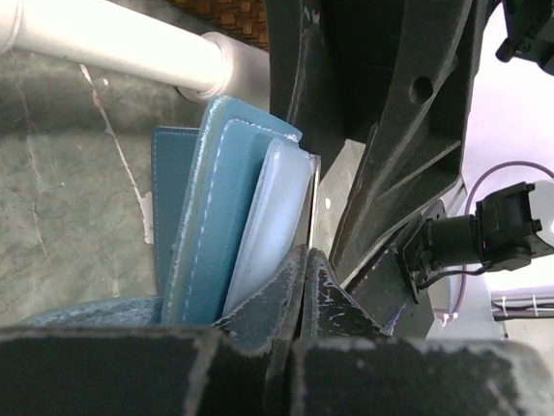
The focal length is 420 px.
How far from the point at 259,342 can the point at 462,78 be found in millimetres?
129

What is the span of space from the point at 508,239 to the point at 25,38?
0.449m

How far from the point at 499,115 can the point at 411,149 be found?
25.02 inches

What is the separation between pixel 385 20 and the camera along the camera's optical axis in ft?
0.518

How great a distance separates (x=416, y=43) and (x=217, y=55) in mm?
104

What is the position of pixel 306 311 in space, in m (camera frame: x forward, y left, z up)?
(0.089, -0.006, -0.022)

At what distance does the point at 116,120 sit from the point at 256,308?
16.4cm

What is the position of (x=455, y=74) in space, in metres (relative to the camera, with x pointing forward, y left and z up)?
(0.150, -0.067, 0.051)

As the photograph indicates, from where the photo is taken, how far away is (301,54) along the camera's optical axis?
16.0cm

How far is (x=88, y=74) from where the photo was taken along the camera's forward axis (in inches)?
8.45

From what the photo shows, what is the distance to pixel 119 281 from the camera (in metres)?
0.207

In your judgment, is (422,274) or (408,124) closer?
(408,124)

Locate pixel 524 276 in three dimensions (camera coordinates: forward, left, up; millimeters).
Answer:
(762, -484, -134)

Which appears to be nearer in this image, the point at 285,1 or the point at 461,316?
the point at 285,1

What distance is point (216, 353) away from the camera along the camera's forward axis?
1.49 inches

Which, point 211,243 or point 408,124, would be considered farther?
point 408,124

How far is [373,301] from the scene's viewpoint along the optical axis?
1.303 ft

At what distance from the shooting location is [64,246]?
0.191 m

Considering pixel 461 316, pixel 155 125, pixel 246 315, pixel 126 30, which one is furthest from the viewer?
pixel 461 316

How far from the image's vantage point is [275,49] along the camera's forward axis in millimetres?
165

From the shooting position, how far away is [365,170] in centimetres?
15.2

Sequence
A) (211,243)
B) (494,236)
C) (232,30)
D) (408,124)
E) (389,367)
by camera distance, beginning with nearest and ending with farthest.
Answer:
(389,367) → (211,243) → (408,124) → (232,30) → (494,236)

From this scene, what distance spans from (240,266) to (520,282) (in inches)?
32.10
